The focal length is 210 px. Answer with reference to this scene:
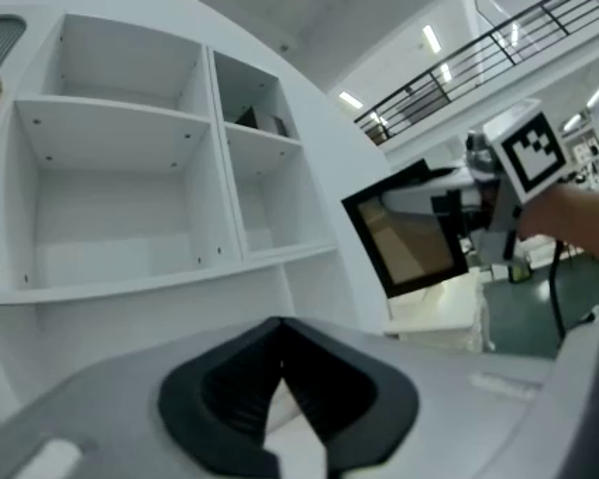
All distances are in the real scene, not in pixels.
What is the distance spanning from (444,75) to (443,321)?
445.7 centimetres

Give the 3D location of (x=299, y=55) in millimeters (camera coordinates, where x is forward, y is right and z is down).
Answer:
(3856, 118, -4189)

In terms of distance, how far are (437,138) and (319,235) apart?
388.5cm

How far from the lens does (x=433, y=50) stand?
3.727 metres

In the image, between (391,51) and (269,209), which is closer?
(269,209)

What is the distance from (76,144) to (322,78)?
496.7 centimetres

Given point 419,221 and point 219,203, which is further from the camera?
point 219,203

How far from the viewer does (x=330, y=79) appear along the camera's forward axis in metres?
3.784

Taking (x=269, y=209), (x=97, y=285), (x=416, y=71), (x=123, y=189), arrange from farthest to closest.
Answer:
(x=416, y=71)
(x=269, y=209)
(x=123, y=189)
(x=97, y=285)

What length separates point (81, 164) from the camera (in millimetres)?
338

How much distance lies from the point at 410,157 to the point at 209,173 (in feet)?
13.716

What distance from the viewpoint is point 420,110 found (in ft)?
10.920

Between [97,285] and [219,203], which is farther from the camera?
[219,203]

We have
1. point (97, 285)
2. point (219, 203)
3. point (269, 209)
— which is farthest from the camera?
point (269, 209)

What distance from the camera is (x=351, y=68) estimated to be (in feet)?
11.345

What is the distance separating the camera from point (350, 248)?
1081 mm

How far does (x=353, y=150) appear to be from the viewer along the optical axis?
1.518 metres

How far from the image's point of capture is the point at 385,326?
45.92 inches

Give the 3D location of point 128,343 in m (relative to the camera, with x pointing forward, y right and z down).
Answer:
(0.384, -0.383, 0.255)

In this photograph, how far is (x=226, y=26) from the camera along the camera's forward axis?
0.923m

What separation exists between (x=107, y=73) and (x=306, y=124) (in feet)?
3.307

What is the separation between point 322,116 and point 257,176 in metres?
0.938

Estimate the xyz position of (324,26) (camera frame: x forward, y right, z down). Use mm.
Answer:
(3247, 697, -4475)
